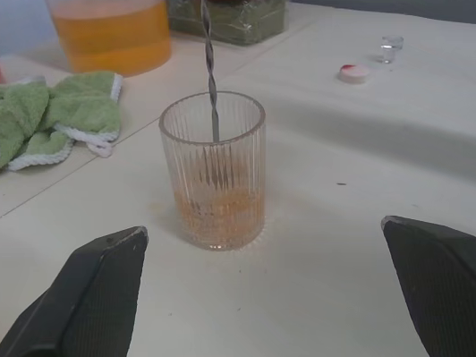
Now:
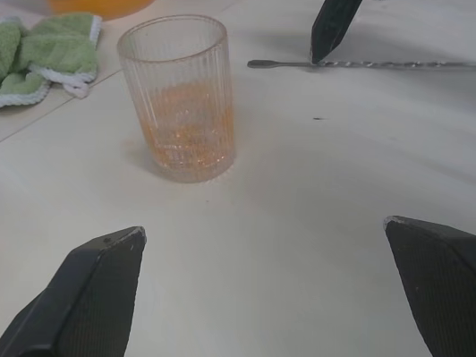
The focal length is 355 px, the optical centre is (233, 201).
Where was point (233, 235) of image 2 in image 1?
[268, 310]
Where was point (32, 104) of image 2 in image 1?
[56, 163]
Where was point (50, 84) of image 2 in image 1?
[73, 142]
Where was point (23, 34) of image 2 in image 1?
[51, 96]
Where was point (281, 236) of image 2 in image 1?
[316, 311]
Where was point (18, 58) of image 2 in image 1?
[45, 118]
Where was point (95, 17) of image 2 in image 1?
[116, 76]
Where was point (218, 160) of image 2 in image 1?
[248, 229]
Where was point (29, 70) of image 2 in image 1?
[54, 129]
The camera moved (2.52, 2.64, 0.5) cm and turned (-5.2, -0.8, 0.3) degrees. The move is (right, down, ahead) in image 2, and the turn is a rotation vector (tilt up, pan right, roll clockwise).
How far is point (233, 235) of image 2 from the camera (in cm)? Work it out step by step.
In image 1: (268, 310)
Lens distortion: small
Without the rotation = (268, 310) rotated by (5.2, 0.8, -0.3) degrees = (273, 276)
Shift in y = 276 - 235 = 41 px
Pixels from centre = 276 - 201 = 75 px
Depth = (focal length × move down - pixels from centre × move ahead) / shift = (355 × 2.64 - 75 × 0.5) / 41 = (937.2 - 37.5) / 41 = 899.7 / 41 = 21.9 cm
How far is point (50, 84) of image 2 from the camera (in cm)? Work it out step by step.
In image 1: (73, 142)
Lens distortion: small
Without the rotation = (73, 142) rotated by (5.2, 0.8, -0.3) degrees = (76, 110)
Shift in x = 76 - 50 = 26 px
Pixels from centre = 76 - 233 = -157 px
Depth = (focal length × move right - pixels from centre × move ahead) / shift = (355 × 2.52 - (-157) × 0.5) / 26 = (894.6 - (-78.5)) / 26 = 973.1 / 26 = 37.4 cm
